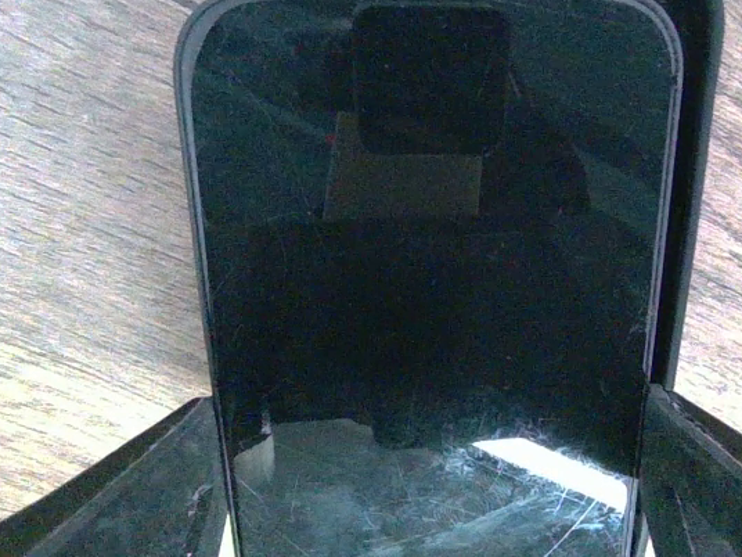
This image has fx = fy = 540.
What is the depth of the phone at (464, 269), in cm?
8.2
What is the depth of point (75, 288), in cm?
9.9
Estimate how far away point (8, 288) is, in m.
0.098
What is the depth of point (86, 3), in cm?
8.6
